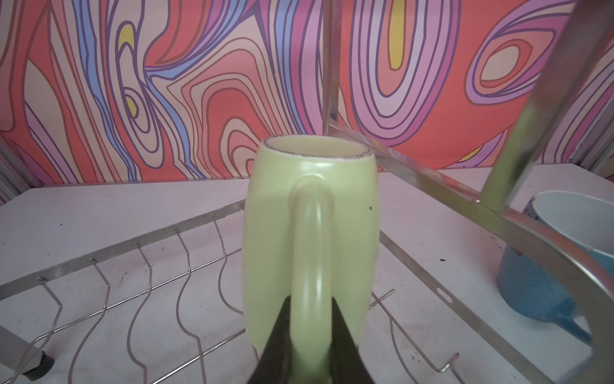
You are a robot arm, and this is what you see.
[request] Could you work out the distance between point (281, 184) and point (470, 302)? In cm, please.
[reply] 25.7 cm.
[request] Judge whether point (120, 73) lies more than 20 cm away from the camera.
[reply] Yes.
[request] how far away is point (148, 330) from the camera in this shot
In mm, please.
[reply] 214 mm.
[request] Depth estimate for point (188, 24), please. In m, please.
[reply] 0.340 m.
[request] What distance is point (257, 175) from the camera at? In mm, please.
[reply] 100 mm.
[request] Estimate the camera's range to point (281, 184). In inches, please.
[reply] 3.6 in.
